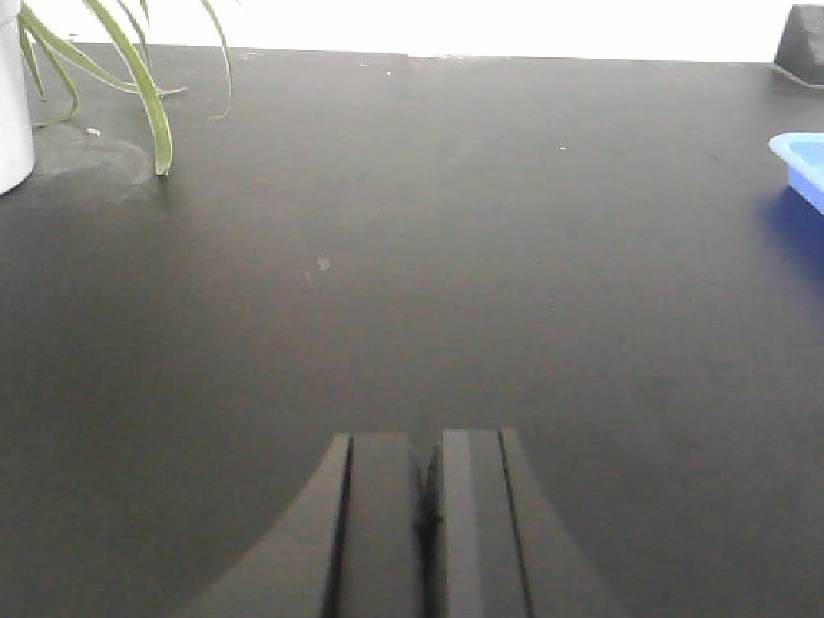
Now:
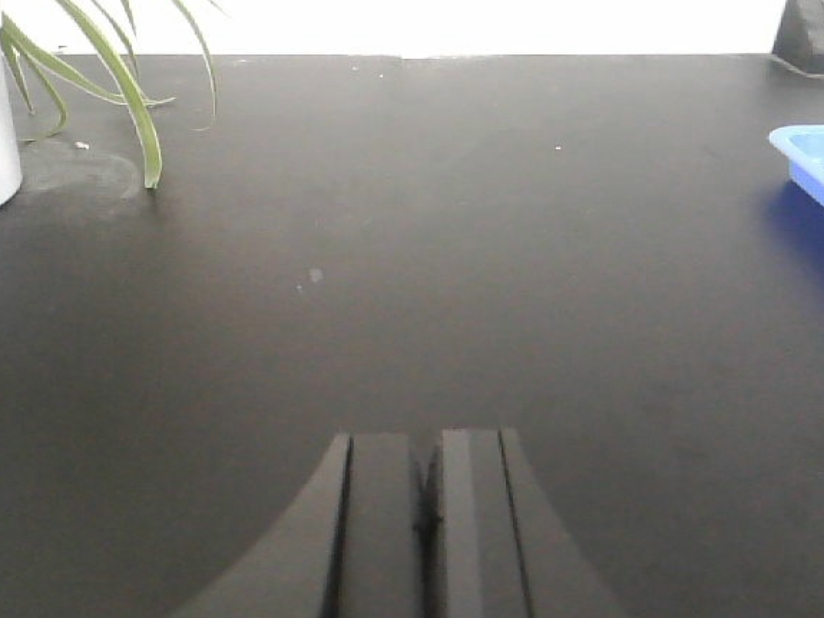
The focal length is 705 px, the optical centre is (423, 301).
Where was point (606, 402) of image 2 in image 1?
[606, 392]
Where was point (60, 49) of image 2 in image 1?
[72, 37]
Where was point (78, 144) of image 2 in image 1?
[89, 130]
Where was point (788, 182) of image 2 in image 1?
[787, 188]
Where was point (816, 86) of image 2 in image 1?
[816, 96]
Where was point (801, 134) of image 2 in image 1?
[801, 141]
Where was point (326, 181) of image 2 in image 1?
[333, 173]
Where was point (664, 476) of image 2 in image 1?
[660, 463]
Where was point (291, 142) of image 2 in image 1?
[300, 135]
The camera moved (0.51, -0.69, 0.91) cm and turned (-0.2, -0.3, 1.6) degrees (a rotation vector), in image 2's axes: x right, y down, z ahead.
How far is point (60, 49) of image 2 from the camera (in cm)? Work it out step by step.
In image 1: (72, 37)
Lens distortion: small
With the camera's turn undone = (72, 37) rotated by (0.2, 0.3, -1.6) degrees = (69, 45)
Disparity in x = 69 − 60 = 9 px, too small to triangulate
Depth by eye ≈ 82.9 cm
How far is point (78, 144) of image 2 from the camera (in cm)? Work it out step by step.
In image 1: (89, 130)
Lens distortion: small
With the camera's turn undone = (89, 130) rotated by (0.2, 0.3, -1.6) degrees = (89, 137)
Disparity in x = 89 − 78 = 11 px
Pixels from centre = 89 − 423 = -334 px
Depth = (focal length × move right − pixels from centre × move ahead) ÷ disparity = (705 × 0.51 − (-334) × 0.91) ÷ 11 = (359.55 − (-303.94)) ÷ 11 = 663.49 ÷ 11 = 60.3 cm
